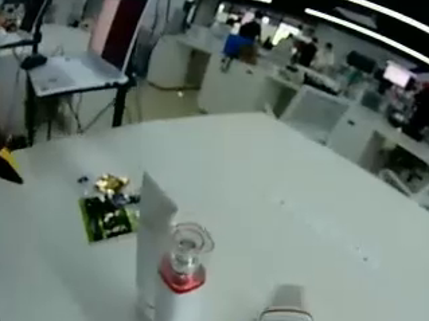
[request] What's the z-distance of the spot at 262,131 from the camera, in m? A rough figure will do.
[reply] About 1.06 metres.
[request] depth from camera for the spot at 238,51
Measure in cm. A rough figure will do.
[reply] About 308 centimetres.
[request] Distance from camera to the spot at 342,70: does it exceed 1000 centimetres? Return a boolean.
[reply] False
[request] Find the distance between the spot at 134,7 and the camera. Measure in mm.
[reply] About 687 millimetres.
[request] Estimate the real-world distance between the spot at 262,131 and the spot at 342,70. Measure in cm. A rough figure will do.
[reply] About 467 centimetres.
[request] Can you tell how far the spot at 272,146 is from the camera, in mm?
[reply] About 939 millimetres.
